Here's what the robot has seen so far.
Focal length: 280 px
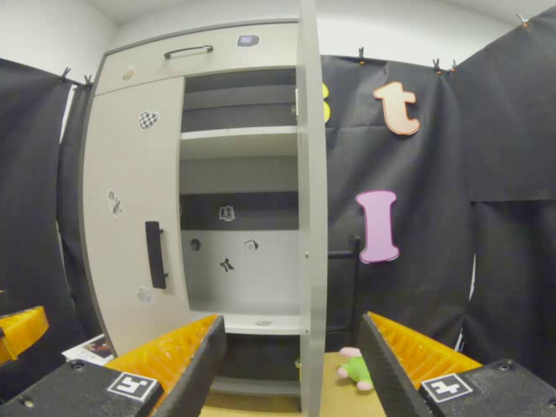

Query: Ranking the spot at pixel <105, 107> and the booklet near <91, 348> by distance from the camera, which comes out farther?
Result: The booklet near <91, 348>
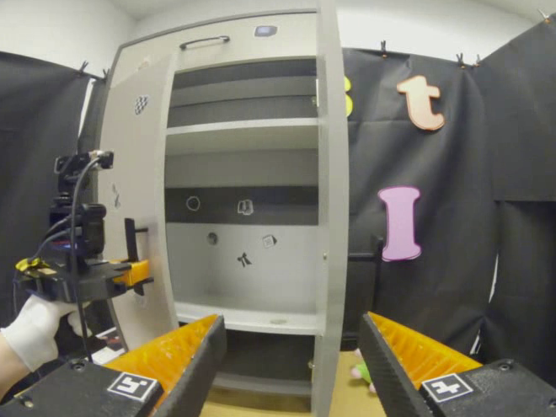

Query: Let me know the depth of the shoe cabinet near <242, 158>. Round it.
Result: About 82 cm
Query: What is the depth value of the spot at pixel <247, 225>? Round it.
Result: About 85 cm
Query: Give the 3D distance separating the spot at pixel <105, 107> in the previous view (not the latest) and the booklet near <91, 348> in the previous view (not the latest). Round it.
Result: About 82 cm
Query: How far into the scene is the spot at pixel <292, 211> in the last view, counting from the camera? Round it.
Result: About 82 cm
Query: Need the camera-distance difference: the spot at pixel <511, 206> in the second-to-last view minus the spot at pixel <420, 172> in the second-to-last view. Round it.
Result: About -27 cm
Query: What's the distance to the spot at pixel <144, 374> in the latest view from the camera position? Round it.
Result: About 8 cm
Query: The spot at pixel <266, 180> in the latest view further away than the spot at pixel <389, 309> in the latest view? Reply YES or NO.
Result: NO
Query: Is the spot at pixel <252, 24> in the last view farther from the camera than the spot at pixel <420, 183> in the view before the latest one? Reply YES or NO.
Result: NO
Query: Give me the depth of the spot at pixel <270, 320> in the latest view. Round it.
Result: About 60 cm
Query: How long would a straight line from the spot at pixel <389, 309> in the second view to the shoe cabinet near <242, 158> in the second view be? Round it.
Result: About 88 cm
